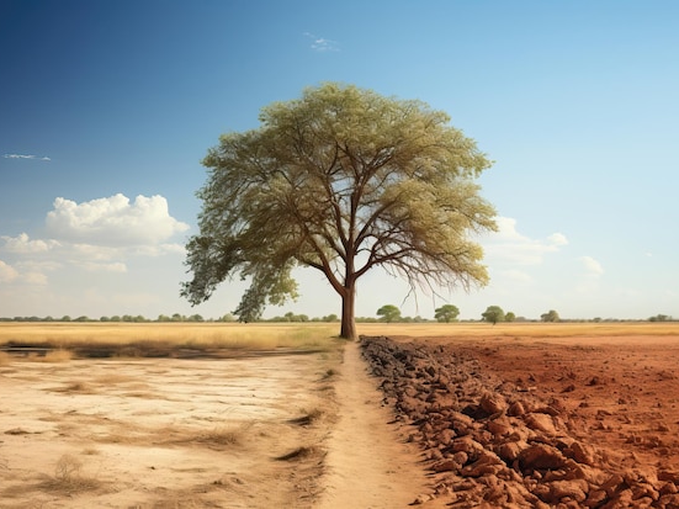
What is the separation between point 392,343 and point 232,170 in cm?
1263

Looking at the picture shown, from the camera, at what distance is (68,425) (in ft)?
30.0

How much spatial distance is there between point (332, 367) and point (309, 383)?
367cm

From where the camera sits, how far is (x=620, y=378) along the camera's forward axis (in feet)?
52.6

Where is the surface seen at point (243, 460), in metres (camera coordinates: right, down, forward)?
(-1.19, 2.55, 7.55)

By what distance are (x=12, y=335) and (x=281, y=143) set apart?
23.8 meters

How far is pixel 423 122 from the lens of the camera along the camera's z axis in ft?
108

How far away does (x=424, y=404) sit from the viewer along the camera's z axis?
11761 mm

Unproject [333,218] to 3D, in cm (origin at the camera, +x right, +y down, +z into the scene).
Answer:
(-34, -199, 3379)

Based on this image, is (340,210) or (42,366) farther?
(340,210)

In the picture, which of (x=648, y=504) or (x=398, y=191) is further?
(x=398, y=191)

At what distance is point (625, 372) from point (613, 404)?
21.3ft

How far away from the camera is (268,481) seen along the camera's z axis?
21.8ft

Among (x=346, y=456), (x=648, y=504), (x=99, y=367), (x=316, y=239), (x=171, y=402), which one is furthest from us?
(x=316, y=239)

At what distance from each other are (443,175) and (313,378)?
19.5 meters

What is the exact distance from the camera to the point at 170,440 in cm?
849

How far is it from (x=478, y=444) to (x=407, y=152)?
26.3 m

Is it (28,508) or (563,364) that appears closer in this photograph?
(28,508)

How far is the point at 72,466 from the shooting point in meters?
6.56

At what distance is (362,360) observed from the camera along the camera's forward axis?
23.3 meters

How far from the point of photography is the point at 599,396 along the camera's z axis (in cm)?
1294

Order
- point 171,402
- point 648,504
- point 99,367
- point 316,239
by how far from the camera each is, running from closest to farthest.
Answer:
point 648,504, point 171,402, point 99,367, point 316,239

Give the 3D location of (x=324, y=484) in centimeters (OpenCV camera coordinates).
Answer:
(-15, 239, 632)
